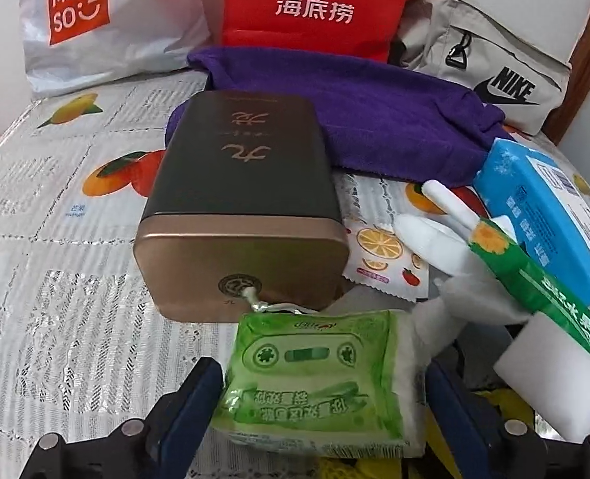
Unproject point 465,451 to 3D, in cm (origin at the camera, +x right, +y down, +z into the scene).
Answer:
(4.5, 5.6, 6.3)

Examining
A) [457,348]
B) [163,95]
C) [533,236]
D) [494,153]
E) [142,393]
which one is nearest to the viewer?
[142,393]

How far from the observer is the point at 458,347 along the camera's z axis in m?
0.146

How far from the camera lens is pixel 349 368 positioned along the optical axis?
0.101 metres

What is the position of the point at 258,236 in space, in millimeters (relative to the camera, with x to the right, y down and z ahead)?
(-12, -1, 108)

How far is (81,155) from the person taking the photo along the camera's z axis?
0.728 feet

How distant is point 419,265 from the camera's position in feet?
0.601

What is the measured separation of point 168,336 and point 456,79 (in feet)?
1.559

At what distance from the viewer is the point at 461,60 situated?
0.368 m

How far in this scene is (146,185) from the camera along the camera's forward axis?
203 millimetres

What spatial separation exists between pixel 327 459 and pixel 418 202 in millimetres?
192

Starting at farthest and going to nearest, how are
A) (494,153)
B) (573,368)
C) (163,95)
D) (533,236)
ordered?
(163,95) > (494,153) > (533,236) > (573,368)

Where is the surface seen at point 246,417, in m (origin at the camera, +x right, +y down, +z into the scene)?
(-0.018, 0.060, 0.097)

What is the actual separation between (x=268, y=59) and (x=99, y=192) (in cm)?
24.9

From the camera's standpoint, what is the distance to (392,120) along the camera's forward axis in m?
0.313

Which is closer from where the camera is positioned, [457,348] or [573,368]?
[573,368]

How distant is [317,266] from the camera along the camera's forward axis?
0.121 m

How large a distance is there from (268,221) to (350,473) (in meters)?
0.096

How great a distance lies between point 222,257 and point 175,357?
0.190 feet

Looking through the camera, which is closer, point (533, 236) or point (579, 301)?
point (579, 301)

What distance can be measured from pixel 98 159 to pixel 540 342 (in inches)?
11.77

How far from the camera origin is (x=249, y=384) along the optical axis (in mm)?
105
